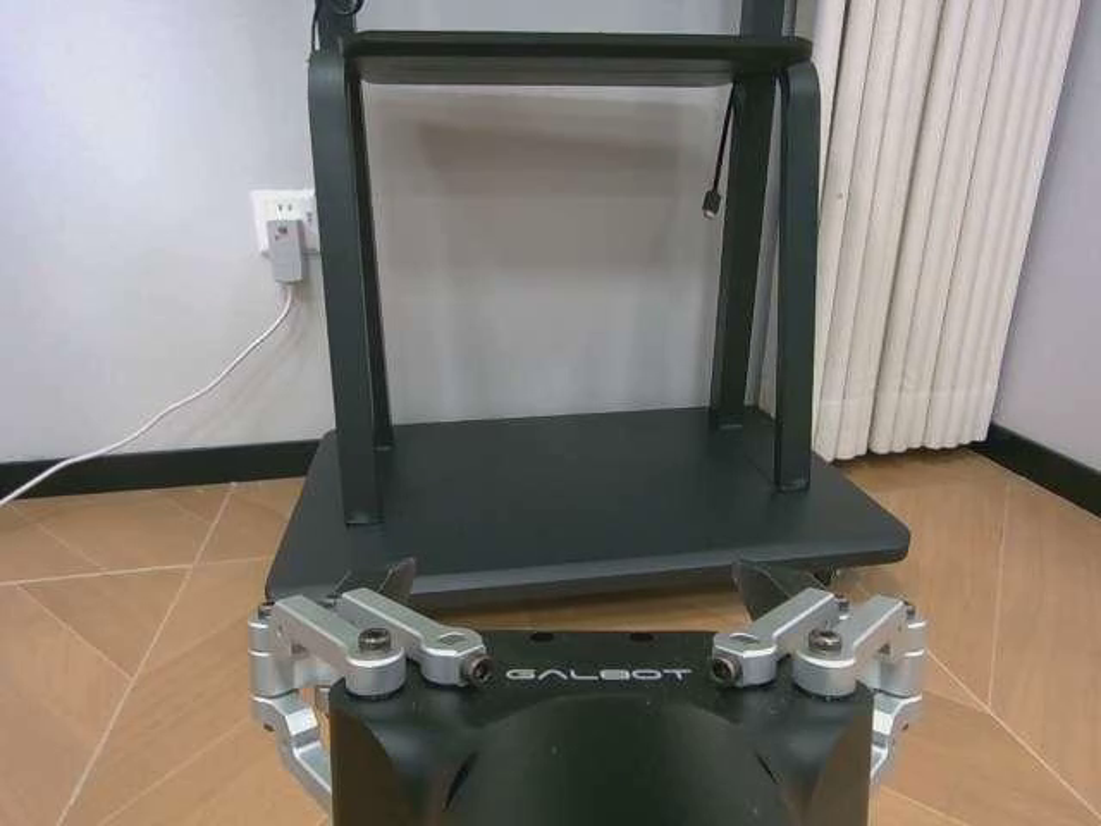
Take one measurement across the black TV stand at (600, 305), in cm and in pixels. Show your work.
Real size ≈ 55.3 cm
Edge pixels: (586, 590), (615, 35)
Size in pixels = sqrt((615 - 586)^2 + (590 - 35)^2) = 556 px
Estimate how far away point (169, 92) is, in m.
0.86
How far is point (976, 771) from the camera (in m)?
0.56
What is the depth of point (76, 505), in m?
0.99
